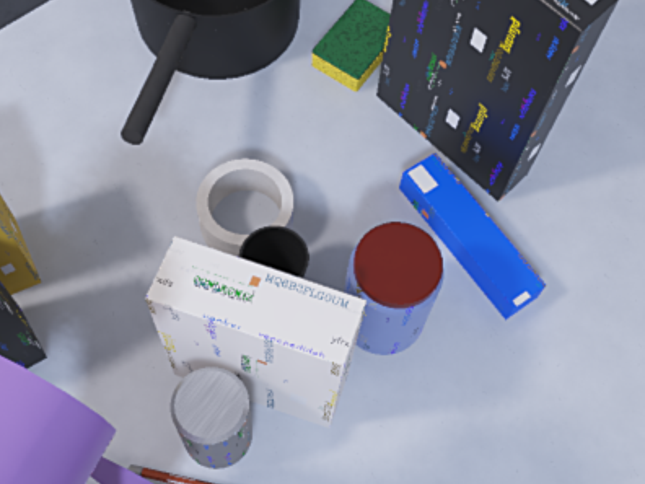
does the surface at (x=31, y=359) exceed 50 centimeters in distance from the camera
1) Yes
2) No
Answer: 1
please estimate depth for the jar at (x=394, y=284)
1) 43.2 centimeters
2) 77.9 centimeters
Answer: 2
Let me know the depth of the surface at (x=541, y=110).
1) 81.3 centimeters
2) 155.1 centimeters
Answer: 1
What's the spatial distance between the jar at (x=394, y=284) and the sponge at (x=352, y=44)?
1) 36.2 centimeters
2) 17.0 centimeters
Answer: 1
